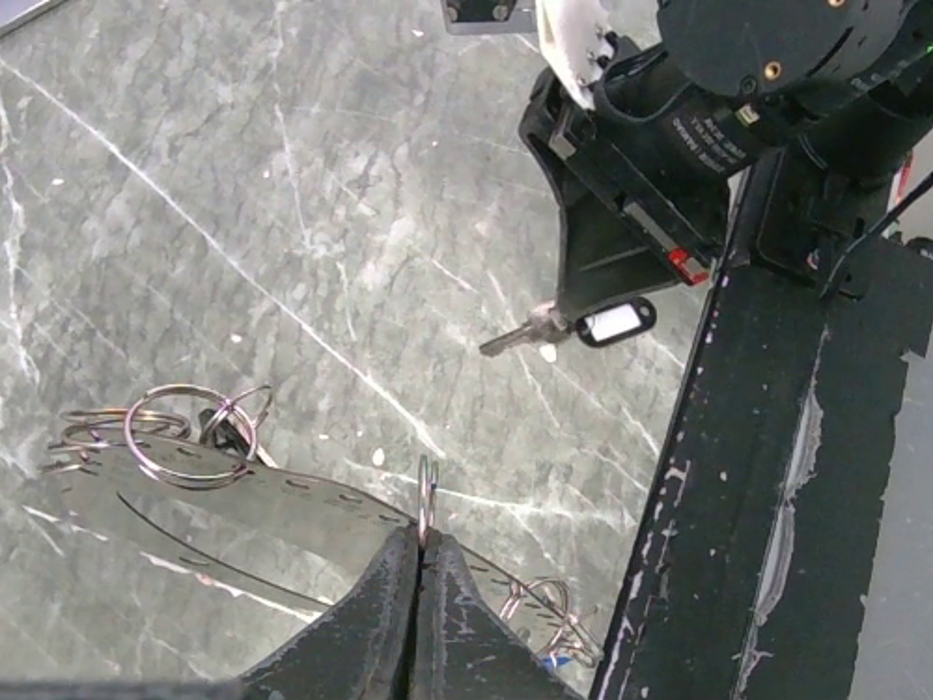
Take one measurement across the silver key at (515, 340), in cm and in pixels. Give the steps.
Actual span ~ 4.7 cm
Edge pixels: (485, 356), (562, 317)
Span in the image = sqrt((562 - 485)**2 + (356 - 317)**2) = 86 px
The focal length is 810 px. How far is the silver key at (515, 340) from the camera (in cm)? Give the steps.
Depth = focal length * actual span / span in the image = 810 * 4.7 / 86 = 44.3 cm
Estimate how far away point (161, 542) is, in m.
0.372
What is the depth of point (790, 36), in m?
0.217
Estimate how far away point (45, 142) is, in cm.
42.7
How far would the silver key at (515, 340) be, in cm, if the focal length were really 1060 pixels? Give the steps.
Depth = focal length * actual span / span in the image = 1060 * 4.7 / 86 = 57.9 cm
